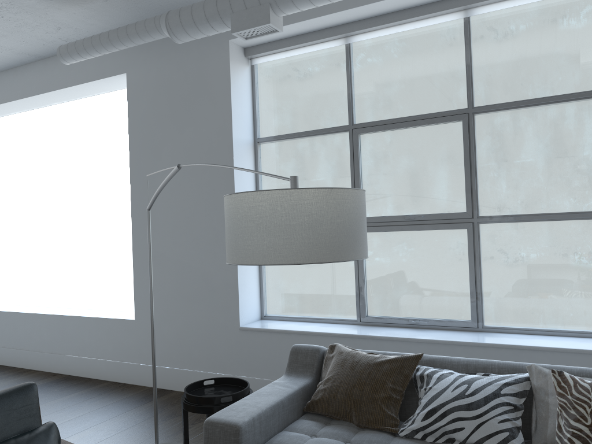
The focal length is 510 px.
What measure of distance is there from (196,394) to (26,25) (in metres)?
3.62

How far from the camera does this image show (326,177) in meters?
16.7

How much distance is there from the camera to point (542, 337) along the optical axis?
11.0 feet

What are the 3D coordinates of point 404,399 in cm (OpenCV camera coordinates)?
(54, 89, 257)

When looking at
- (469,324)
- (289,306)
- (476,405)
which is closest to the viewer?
(476,405)

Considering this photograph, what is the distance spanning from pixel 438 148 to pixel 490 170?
205 cm

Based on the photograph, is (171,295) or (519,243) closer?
(171,295)

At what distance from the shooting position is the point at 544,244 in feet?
60.9

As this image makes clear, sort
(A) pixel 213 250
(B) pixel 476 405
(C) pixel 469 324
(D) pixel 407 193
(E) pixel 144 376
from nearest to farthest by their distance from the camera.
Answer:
(B) pixel 476 405 → (C) pixel 469 324 → (A) pixel 213 250 → (E) pixel 144 376 → (D) pixel 407 193

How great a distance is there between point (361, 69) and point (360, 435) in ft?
56.4

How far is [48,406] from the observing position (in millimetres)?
4188

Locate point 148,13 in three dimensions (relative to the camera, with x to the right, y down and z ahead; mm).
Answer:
(-1234, -1753, 4300)

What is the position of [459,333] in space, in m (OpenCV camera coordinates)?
(1.14, 0.77, 3.57)

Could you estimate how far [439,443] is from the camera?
2.24 m

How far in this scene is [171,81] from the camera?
14.7ft

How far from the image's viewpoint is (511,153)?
19208mm

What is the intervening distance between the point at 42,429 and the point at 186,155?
2.64 meters

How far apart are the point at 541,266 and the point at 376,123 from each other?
1735cm

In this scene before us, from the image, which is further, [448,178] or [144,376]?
[448,178]

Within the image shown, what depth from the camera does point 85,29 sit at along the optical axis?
4593mm

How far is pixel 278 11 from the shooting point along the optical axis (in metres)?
3.24

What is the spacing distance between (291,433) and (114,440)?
64.7 inches

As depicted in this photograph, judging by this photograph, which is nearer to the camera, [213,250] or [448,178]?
[213,250]
